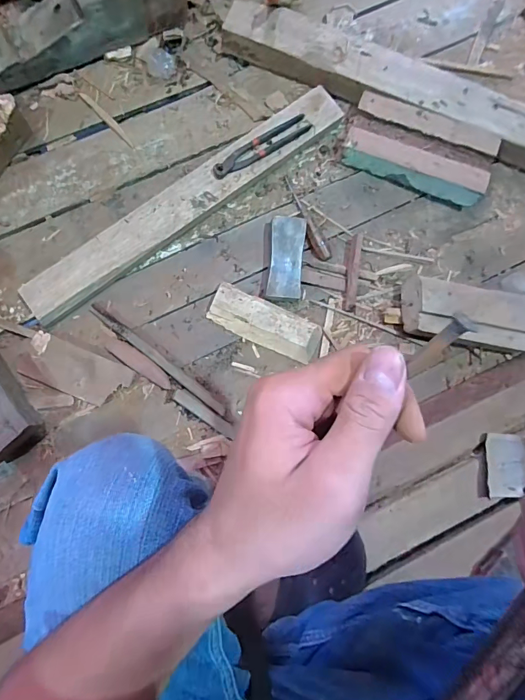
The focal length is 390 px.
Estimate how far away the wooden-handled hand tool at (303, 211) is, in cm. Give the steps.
Opposite edges: (285, 178), (328, 261)
Physical size parallel to the image plane: about 19.1 cm
Size in the image = sqrt((328 - 285)^2 + (261 - 178)^2) = 93 px
Distance = focal length * physical size / size in the image = 390 * 19.1 / 93 = 80.1 cm
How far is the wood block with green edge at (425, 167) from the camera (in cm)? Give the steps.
Opposite edges: (344, 145), (485, 193)
Physical size parallel to the image plane: about 30.9 cm
Size in the image = sqrt((485 - 344)^2 + (193 - 145)^2) = 149 px
Distance = focal length * physical size / size in the image = 390 * 30.9 / 149 = 80.9 cm
